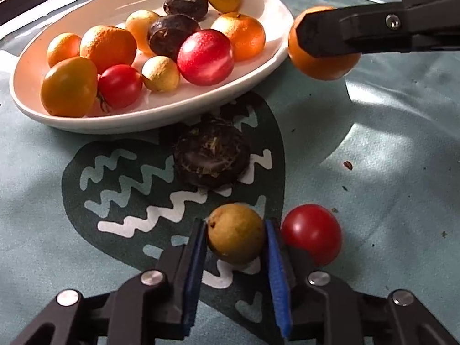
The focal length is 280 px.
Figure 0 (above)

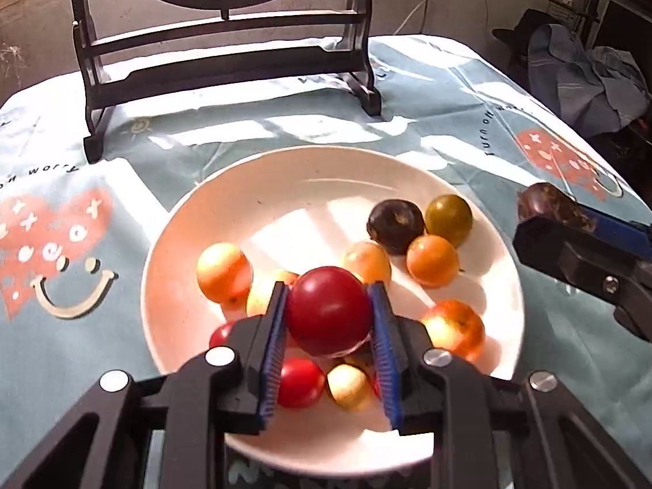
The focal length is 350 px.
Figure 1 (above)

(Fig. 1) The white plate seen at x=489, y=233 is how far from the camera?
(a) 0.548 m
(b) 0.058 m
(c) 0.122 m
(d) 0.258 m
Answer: d
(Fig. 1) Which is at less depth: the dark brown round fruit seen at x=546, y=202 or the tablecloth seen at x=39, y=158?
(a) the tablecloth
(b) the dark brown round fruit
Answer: b
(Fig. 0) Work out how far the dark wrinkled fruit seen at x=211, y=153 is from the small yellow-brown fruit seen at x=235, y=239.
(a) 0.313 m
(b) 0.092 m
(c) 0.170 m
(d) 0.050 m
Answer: d
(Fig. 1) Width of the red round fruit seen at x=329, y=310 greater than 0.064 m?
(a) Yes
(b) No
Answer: b
